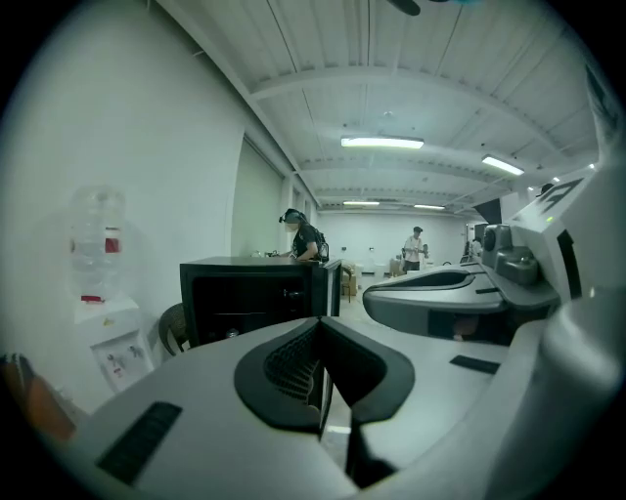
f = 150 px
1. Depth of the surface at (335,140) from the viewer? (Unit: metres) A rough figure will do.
2.2
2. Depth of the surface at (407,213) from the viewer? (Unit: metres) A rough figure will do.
4.3
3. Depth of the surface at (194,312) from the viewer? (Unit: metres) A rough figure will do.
0.3
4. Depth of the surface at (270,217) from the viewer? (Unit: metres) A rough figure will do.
2.7
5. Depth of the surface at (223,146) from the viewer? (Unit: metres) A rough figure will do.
1.2
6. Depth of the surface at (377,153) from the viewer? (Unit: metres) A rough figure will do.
2.5
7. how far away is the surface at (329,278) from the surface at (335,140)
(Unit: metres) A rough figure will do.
2.7
